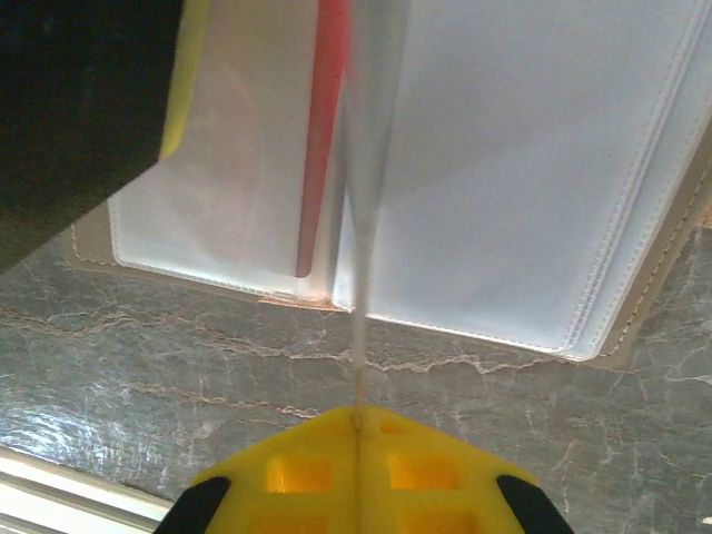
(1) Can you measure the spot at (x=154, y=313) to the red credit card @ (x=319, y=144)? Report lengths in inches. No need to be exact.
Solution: 3
